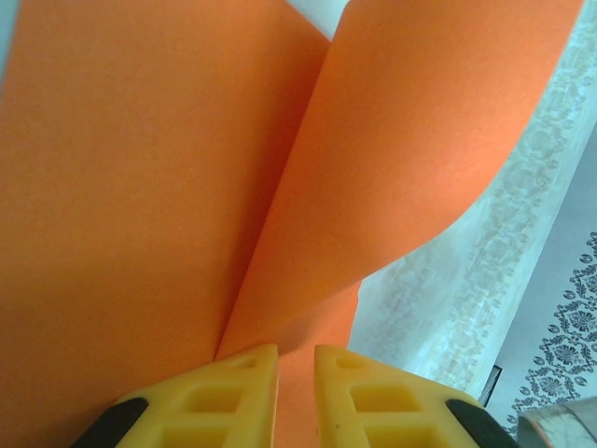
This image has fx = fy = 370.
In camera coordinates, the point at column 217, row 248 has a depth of 0.068m.
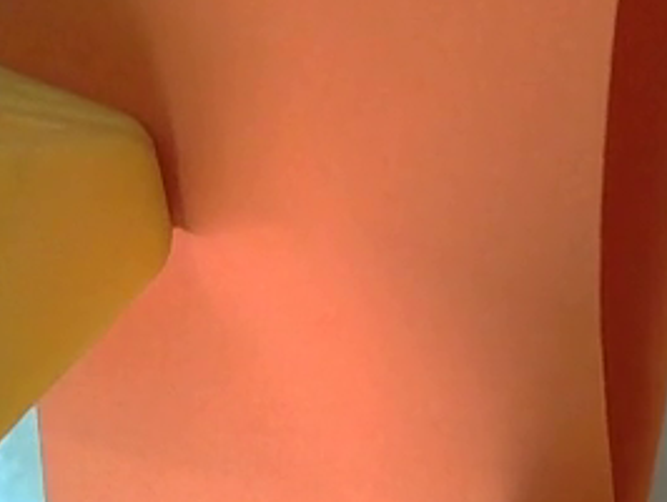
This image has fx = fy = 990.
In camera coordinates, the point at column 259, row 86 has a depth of 0.097m.
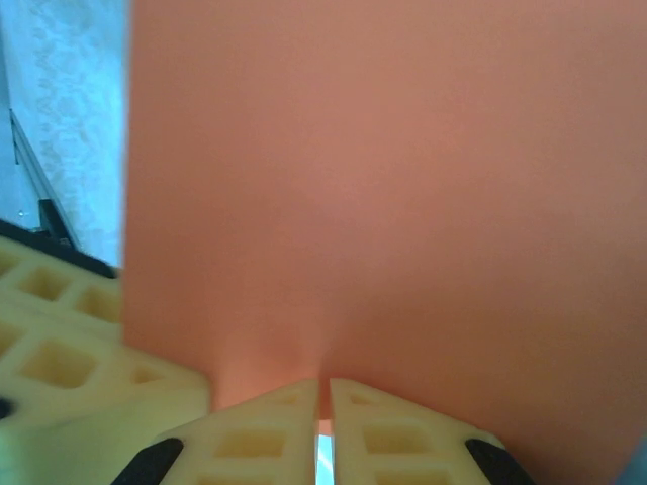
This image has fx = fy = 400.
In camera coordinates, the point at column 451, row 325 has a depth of 0.066m.
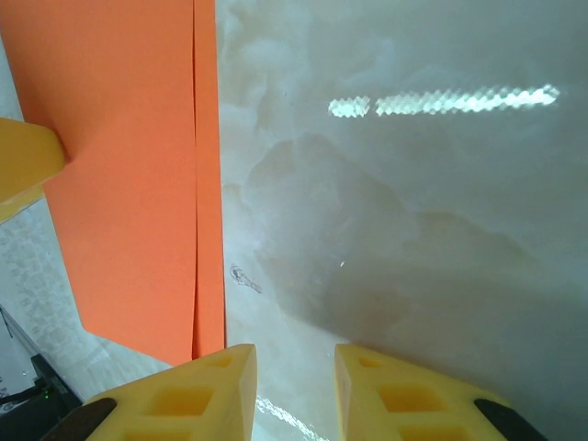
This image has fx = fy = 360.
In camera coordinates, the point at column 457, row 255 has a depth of 0.068m.
